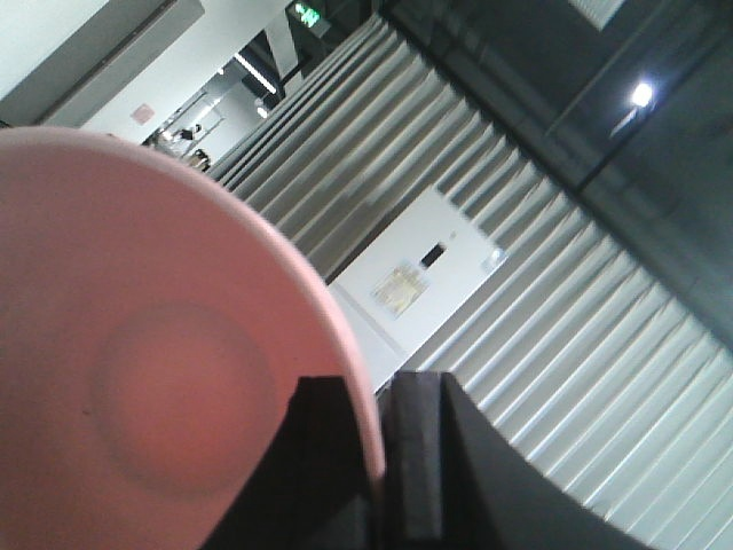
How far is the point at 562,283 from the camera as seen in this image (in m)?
3.509

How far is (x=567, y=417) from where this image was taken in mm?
3334

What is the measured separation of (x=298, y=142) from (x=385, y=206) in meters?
0.755

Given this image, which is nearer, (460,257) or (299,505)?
(299,505)

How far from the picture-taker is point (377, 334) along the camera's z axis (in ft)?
9.552

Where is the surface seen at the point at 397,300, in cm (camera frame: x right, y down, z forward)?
(18.0, 20.3, 293.7)

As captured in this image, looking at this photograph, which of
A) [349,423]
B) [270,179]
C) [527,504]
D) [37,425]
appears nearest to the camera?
[527,504]

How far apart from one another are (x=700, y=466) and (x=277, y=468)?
12.457ft

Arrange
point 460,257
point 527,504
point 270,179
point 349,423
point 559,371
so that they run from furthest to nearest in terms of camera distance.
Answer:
point 270,179 > point 559,371 > point 460,257 > point 349,423 > point 527,504

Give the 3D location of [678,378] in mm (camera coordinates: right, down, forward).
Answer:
(1828, 678, 3301)

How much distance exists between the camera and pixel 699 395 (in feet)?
10.698

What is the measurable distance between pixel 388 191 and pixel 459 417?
3.709 meters

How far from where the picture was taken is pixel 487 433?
86mm

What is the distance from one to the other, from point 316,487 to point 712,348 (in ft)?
12.674

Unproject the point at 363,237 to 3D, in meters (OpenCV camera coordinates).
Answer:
(0.002, -0.159, 3.731)

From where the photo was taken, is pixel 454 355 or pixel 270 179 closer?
pixel 454 355

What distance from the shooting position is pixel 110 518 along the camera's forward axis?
150 mm

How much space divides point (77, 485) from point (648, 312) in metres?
3.749

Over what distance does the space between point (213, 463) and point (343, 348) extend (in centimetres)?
8.2

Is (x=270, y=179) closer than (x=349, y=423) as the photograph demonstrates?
No

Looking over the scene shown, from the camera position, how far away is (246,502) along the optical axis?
76 millimetres

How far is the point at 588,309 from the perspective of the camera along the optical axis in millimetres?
3476

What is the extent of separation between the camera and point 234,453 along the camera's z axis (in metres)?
0.154
